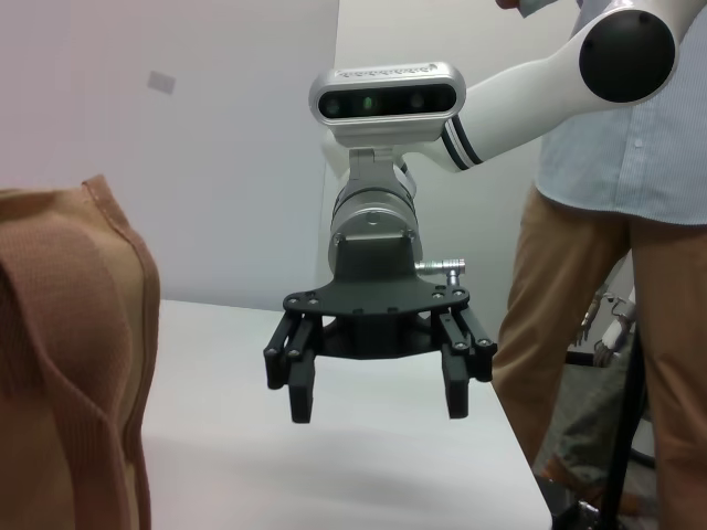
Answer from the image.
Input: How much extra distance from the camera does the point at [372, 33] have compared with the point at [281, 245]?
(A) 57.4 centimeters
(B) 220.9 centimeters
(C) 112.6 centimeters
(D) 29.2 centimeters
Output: (C) 112.6 centimeters
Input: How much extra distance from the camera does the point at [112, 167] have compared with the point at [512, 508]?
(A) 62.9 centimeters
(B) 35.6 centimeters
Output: (B) 35.6 centimeters
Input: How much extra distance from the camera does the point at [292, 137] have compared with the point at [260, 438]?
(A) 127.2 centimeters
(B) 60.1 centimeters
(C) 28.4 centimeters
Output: (C) 28.4 centimeters
